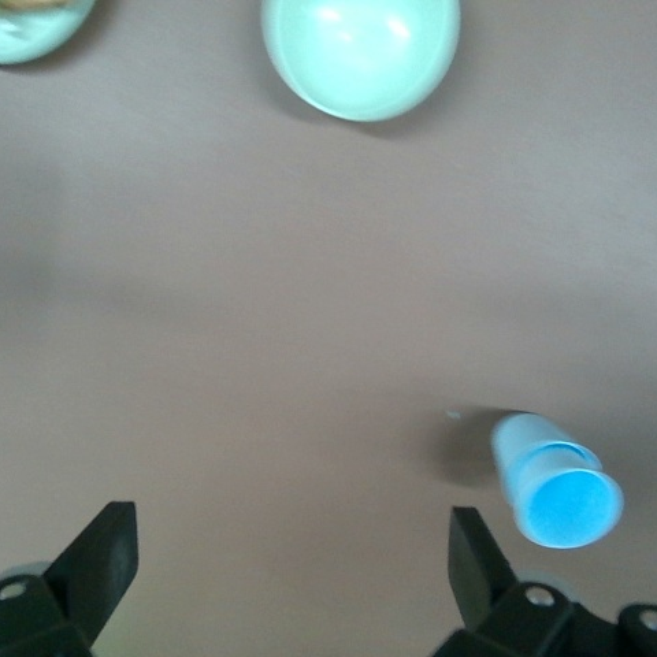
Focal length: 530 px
Q: Left or right of the claw is the blue cup located at (x=564, y=500)? Answer in a sentence.
A: The blue cup located at (x=564, y=500) lies to the gripper's right.
Q: Along the line the hand is pointing, how far ahead of the fingertips does the blue cup located at (x=564, y=500) lie? Report lengths in inches. Round it. Answer in a sentence.
A: Only counting the approach direction, the blue cup located at (x=564, y=500) is forward of the fingertip plane by 10 inches.
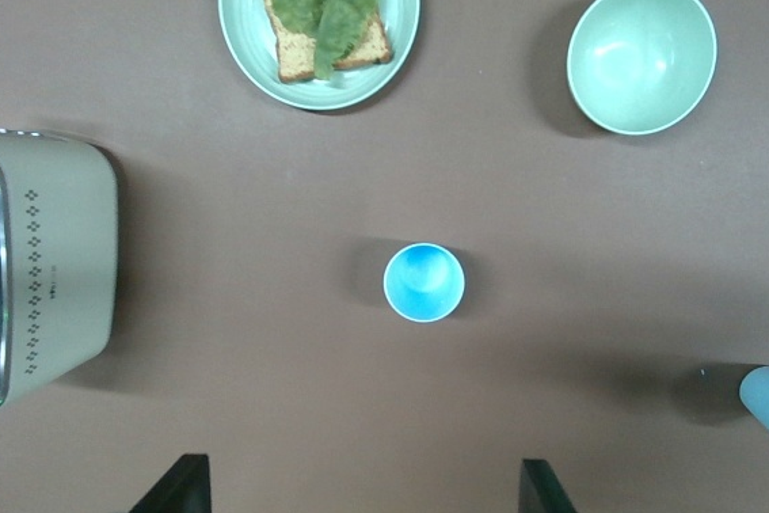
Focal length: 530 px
Q: Left or right of the claw is the blue cup located at (x=423, y=278)? Answer in a sentence.
A: The blue cup located at (x=423, y=278) lies to the gripper's right.
Q: Along the line the hand is pointing, how far ahead of the fingertips does the blue cup located at (x=423, y=278) lie? Report lengths in inches. Round it. Answer in a sentence.
A: Only counting the approach direction, the blue cup located at (x=423, y=278) is forward of the fingertip plane by 17 inches.
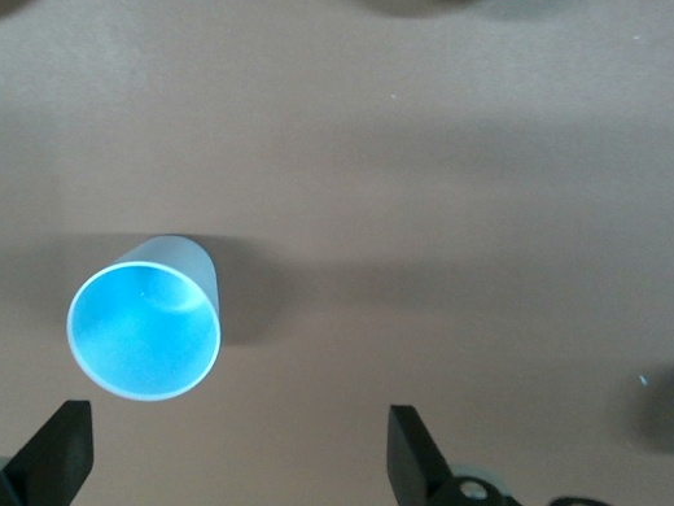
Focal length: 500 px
Q: Left or right of the claw is the cup located at (x=143, y=319)? Answer in a sentence.
A: The cup located at (x=143, y=319) lies to the gripper's left.
Q: Along the line the hand is pointing, how far ahead of the fingertips does the cup located at (x=143, y=319) lie? Report lengths in inches. Round it. Answer in a sentence.
A: Only counting the approach direction, the cup located at (x=143, y=319) is forward of the fingertip plane by 6 inches.
